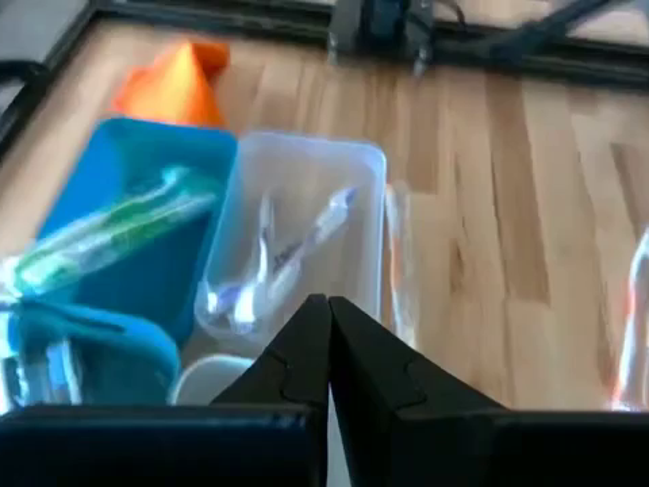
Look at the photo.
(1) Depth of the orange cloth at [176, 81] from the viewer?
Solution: ~41.0 cm
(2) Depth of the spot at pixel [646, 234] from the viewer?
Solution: ~43.3 cm
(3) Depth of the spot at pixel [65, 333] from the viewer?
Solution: ~29.4 cm
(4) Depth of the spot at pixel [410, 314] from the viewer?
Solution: ~37.6 cm
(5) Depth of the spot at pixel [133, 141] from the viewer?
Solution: ~38.9 cm
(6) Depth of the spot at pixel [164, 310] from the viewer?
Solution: ~34.0 cm
